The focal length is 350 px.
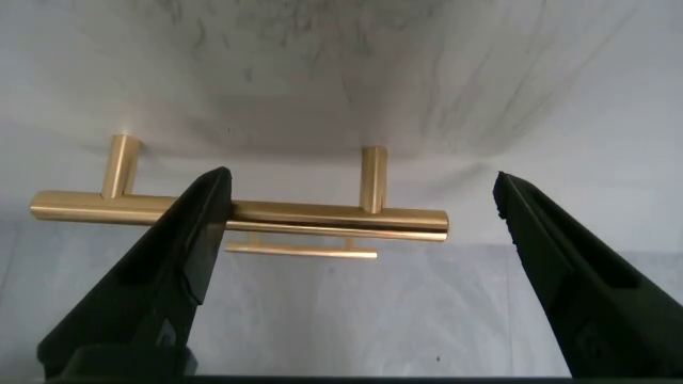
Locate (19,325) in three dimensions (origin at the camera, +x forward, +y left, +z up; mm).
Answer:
(478, 441, -188)

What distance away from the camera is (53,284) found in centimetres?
48.6

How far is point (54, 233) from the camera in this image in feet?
1.63

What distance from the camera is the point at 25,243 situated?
495 mm

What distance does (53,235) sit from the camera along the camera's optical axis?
0.50 meters

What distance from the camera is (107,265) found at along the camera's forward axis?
48.9 cm

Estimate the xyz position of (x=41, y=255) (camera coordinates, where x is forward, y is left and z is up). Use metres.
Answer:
(0.492, 0.425, -0.093)

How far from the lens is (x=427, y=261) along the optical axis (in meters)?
0.48

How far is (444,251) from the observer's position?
0.49m

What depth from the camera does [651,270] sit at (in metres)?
0.49

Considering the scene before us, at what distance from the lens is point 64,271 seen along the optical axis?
1.602 ft

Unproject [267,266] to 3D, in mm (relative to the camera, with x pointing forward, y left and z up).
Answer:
(482, 101, -105)
